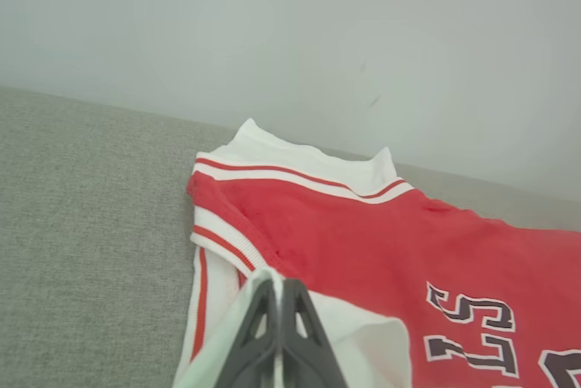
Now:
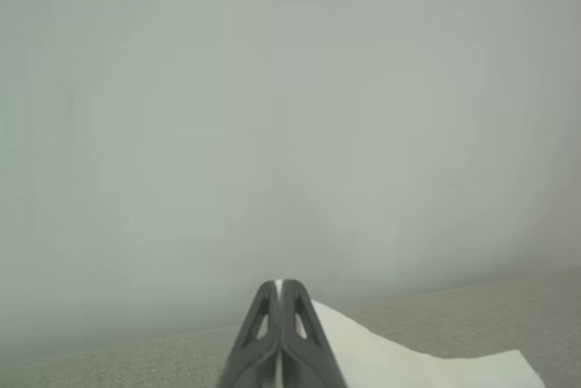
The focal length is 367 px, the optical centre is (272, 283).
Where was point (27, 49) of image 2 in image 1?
out of view
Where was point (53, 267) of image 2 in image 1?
[118, 51]
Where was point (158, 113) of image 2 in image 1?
out of view
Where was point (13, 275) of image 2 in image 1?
[84, 48]
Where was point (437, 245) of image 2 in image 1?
[457, 142]
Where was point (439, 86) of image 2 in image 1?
out of view
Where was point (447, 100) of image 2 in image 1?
out of view
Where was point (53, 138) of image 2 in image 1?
out of view
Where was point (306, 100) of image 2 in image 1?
out of view
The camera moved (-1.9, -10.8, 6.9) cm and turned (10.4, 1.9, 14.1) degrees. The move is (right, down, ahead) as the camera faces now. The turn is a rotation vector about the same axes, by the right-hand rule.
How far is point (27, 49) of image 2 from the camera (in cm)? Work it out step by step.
Same point in image 1: out of view, so can't triangulate
Estimated depth: about 24.0 cm
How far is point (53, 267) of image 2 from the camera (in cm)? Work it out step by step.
Same point in image 1: (118, 51)
Lens distortion: too large to triangulate
Estimated depth: about 32.4 cm
